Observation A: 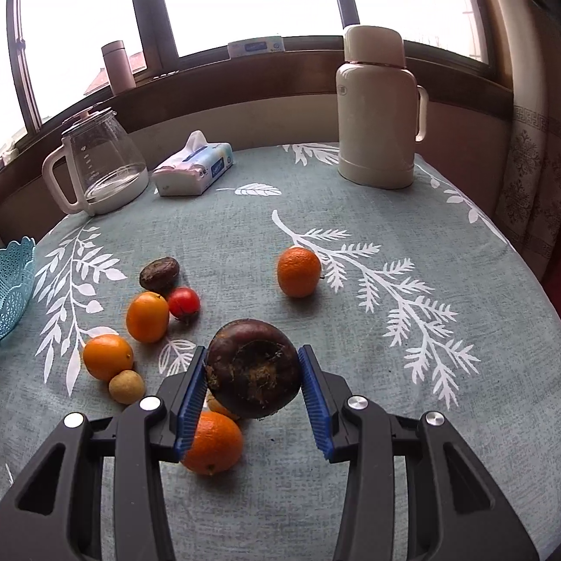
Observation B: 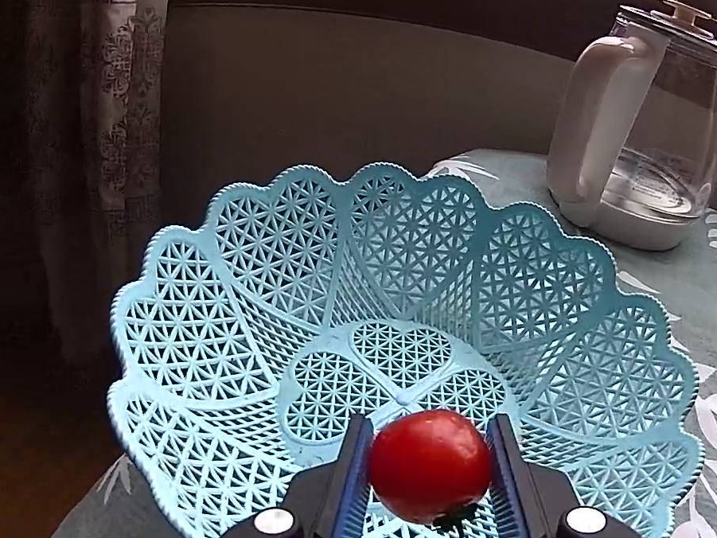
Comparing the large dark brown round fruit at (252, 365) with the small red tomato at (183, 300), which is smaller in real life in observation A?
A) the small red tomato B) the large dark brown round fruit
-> A) the small red tomato
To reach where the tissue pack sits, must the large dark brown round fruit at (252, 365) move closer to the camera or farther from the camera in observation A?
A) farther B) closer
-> A) farther
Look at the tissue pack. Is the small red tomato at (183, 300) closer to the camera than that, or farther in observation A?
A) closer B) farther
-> A) closer
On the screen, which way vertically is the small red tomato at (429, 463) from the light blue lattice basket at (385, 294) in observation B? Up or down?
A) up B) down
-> B) down
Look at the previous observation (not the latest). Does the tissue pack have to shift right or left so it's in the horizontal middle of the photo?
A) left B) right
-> B) right
